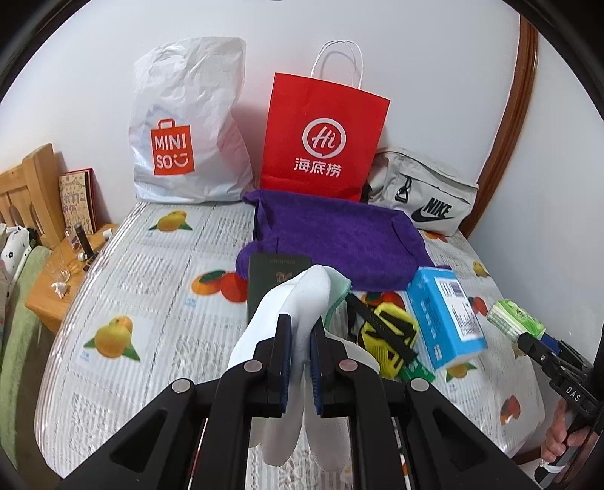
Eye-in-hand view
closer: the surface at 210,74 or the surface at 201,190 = The surface at 210,74.
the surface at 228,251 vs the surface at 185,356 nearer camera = The surface at 185,356.
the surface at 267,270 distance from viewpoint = 10.4 inches.
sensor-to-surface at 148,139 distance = 12.1 inches.
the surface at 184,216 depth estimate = 15.5 inches.
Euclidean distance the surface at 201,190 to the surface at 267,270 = 9.4 inches.
